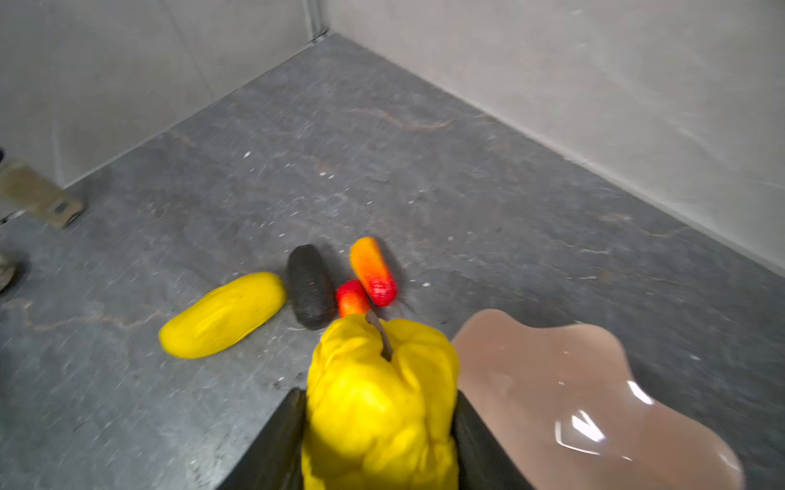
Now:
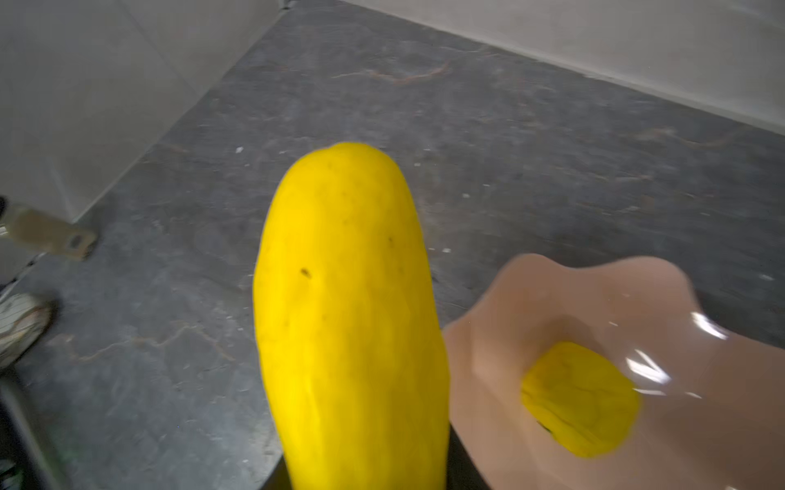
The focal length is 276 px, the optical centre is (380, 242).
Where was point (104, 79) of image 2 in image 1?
[130, 63]
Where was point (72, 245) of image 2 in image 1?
[57, 211]
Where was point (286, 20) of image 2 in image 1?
[313, 51]
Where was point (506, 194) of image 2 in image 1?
[486, 244]
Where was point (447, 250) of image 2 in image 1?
[426, 284]
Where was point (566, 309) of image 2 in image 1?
[524, 355]
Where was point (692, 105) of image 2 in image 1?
[646, 200]
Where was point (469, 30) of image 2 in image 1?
[472, 98]
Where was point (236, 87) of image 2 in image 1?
[255, 98]
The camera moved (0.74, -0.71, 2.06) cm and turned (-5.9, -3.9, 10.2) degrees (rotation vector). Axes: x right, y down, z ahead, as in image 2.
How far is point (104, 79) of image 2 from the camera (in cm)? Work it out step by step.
Match in image 1: (130, 63)
Lens distortion: small, but non-square pixels can throw off triangulation
Depth ≈ 42.4 cm
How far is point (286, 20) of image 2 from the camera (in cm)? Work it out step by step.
Match in image 1: (313, 51)
Lens distortion: small, but non-square pixels can throw off triangulation
Depth ≈ 50.9 cm
